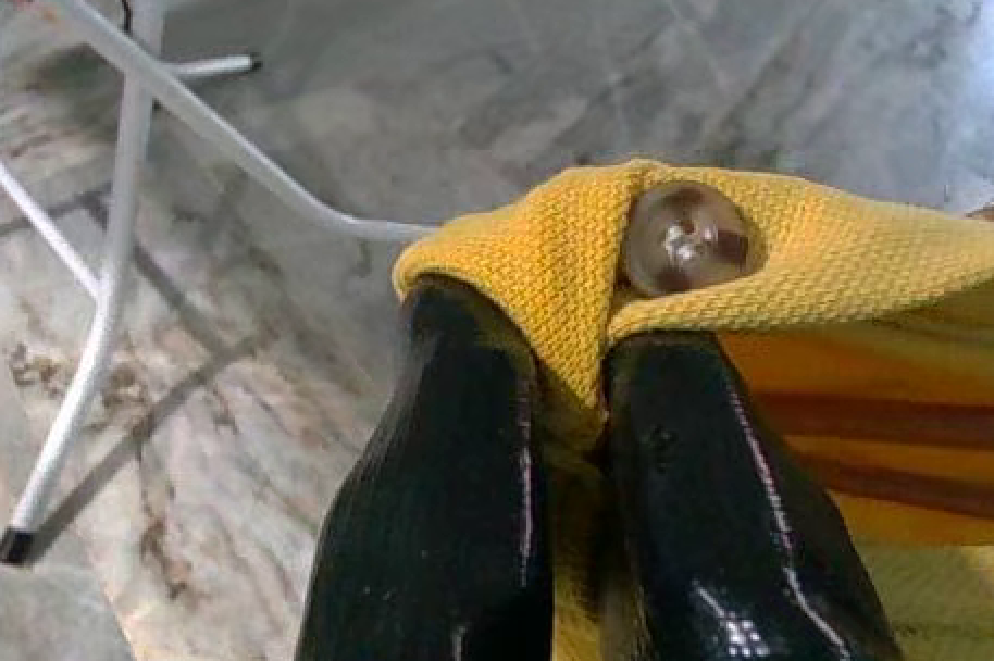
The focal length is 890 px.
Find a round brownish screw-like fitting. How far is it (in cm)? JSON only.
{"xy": [688, 233], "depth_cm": 8.3}
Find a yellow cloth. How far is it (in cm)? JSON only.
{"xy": [871, 298], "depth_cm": 8.2}
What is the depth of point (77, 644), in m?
0.76
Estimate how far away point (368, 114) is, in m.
1.27
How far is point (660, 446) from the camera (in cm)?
6.6
